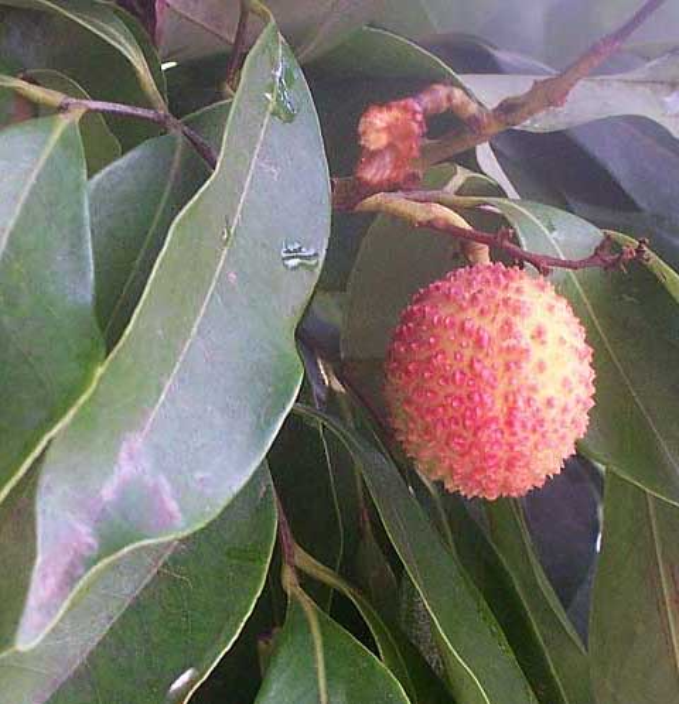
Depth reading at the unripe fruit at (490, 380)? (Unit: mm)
267 millimeters.

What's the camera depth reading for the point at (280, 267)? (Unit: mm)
237 millimeters.

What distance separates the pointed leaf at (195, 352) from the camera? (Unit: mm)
219 millimeters.

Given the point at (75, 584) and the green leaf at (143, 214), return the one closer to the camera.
The point at (75, 584).

